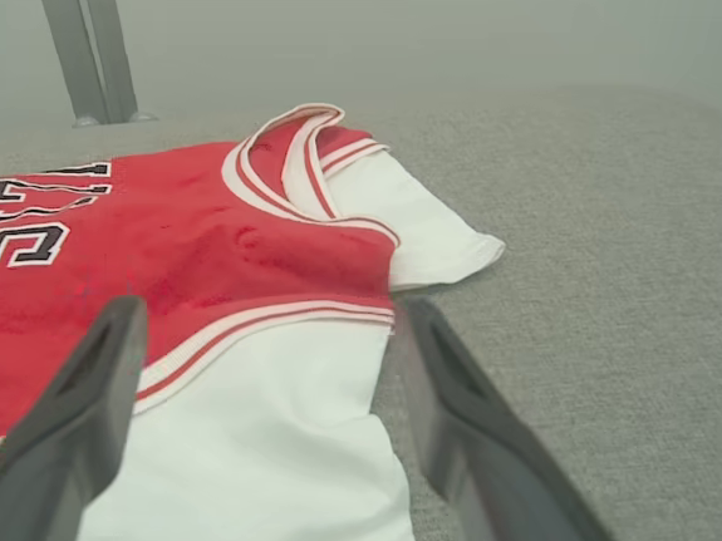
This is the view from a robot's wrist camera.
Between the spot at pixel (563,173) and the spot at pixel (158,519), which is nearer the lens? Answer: spot at pixel (158,519)
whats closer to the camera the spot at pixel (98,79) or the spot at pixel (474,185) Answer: spot at pixel (474,185)
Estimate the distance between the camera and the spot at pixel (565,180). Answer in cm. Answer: 36.6
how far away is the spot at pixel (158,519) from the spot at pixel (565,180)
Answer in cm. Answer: 28.0
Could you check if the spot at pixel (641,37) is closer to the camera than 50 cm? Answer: no
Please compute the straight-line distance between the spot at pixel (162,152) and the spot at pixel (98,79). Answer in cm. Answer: 40.3
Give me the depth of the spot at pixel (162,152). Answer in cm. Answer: 34.2
